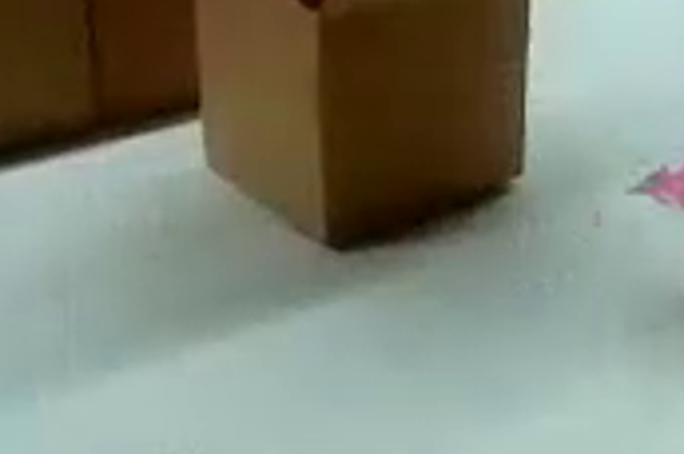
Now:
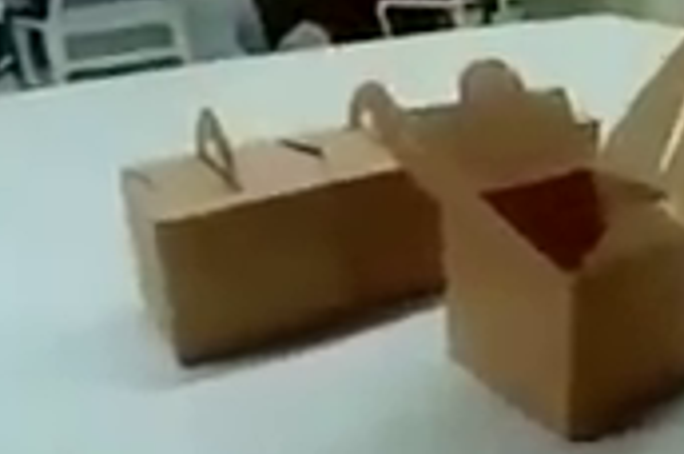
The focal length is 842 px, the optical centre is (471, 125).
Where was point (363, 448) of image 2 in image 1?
[83, 255]
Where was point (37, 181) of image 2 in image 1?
out of view
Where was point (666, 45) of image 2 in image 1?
out of view
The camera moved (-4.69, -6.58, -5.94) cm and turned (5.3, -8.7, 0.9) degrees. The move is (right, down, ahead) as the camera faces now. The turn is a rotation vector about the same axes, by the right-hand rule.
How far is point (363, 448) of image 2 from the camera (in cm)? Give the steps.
Same point in image 1: (83, 255)
Lens distortion: too large to triangulate
Estimated depth ≈ 34.2 cm
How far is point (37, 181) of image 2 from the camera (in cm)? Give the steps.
Same point in image 1: out of view, so can't triangulate
Estimated depth ≈ 67.5 cm
